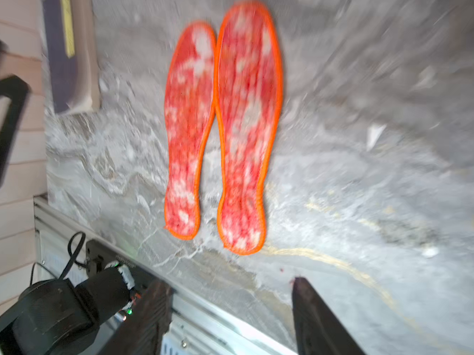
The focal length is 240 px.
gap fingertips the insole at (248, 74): 19.8 cm
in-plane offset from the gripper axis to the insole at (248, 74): 1.6 cm right; 5.0 cm up
